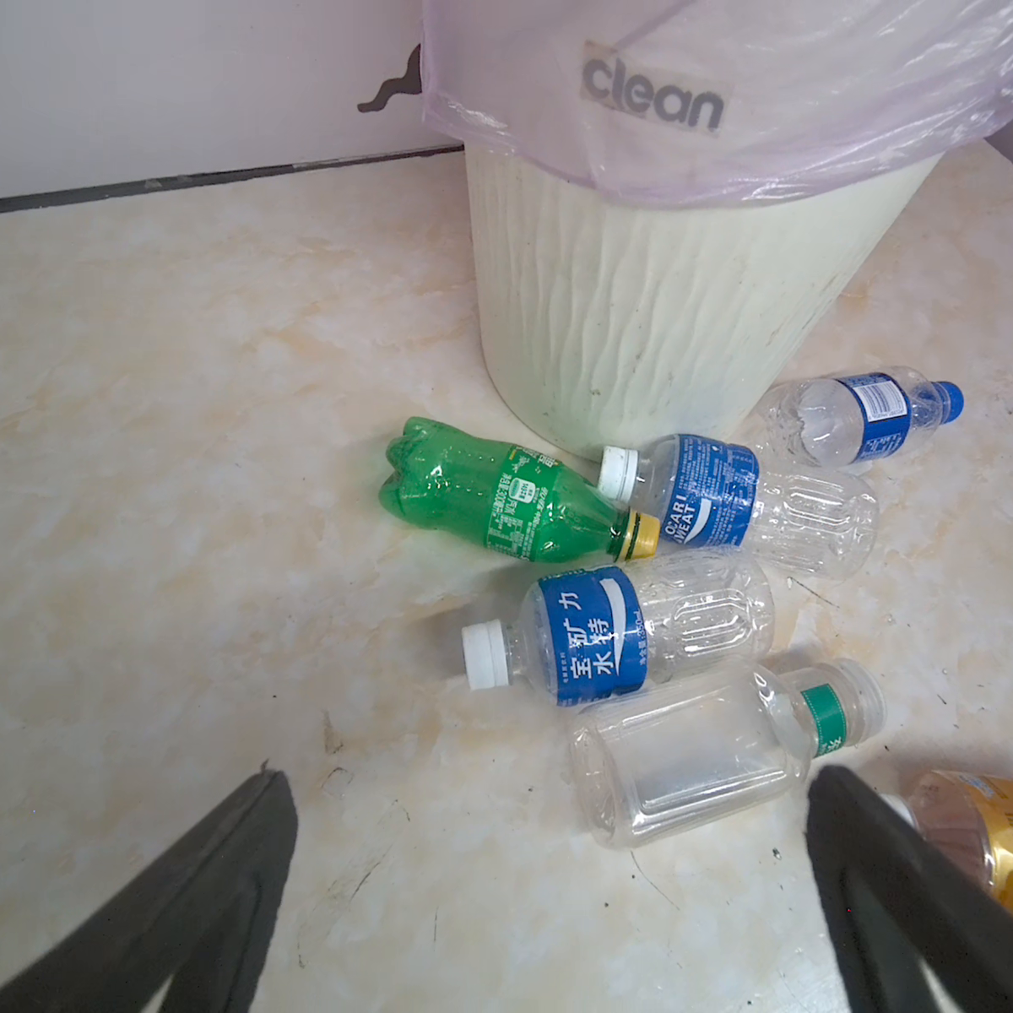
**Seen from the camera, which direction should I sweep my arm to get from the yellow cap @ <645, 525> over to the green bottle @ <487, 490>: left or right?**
Left.

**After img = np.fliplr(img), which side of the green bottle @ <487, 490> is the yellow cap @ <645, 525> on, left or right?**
Left.

